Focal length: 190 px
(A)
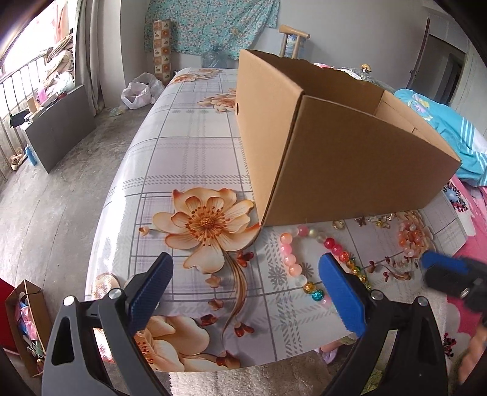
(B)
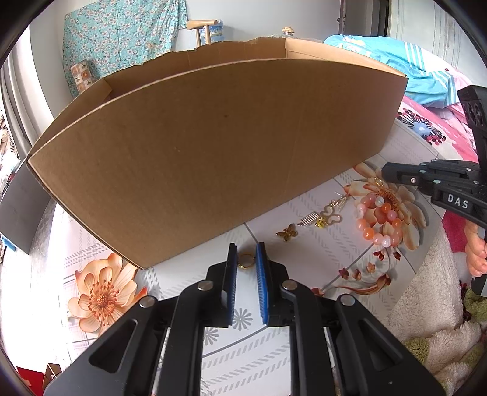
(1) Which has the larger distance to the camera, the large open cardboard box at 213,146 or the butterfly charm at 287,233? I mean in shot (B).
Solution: the butterfly charm
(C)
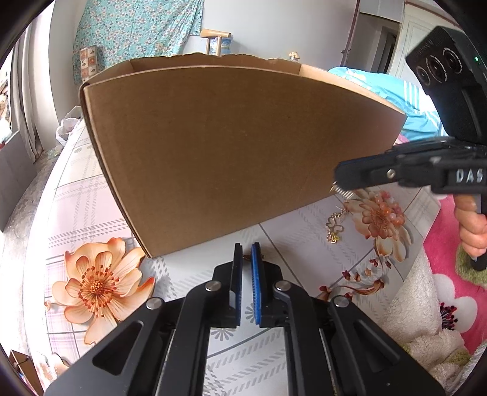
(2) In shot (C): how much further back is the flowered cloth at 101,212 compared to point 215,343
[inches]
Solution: 1.8 inches
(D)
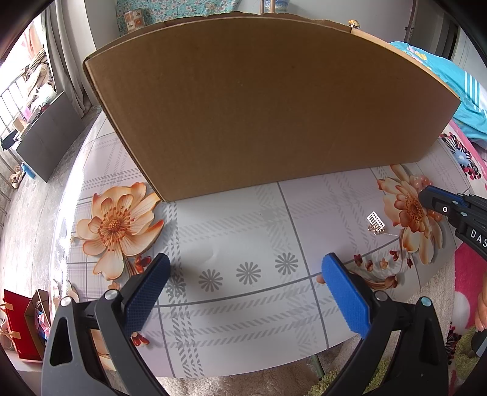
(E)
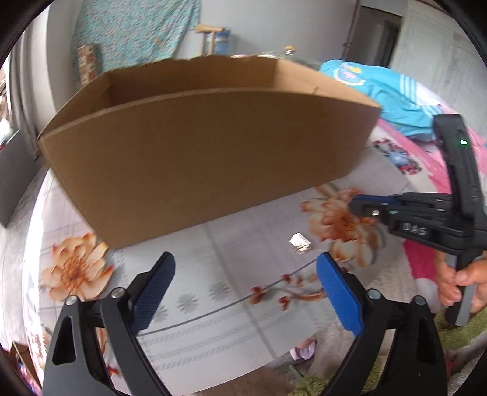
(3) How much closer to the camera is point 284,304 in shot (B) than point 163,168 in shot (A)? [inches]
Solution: 4.4 inches
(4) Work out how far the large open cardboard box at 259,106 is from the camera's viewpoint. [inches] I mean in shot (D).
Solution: 3.0 inches
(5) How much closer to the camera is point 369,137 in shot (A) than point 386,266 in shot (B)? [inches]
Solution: 1.0 inches
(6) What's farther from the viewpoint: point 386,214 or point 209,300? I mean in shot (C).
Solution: point 386,214
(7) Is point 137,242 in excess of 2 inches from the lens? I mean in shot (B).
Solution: yes
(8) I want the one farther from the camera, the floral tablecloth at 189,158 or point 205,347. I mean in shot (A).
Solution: the floral tablecloth at 189,158
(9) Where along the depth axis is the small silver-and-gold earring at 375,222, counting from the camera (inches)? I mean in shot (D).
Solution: 4.8 inches
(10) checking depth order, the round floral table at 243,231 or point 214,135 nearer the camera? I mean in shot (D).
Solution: point 214,135
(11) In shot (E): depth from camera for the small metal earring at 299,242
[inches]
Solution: 6.2 inches
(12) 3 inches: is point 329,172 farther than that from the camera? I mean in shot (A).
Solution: yes
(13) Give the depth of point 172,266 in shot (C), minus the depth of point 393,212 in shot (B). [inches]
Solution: -0.8 inches
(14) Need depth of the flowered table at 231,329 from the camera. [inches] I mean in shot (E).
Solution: 4.2 inches
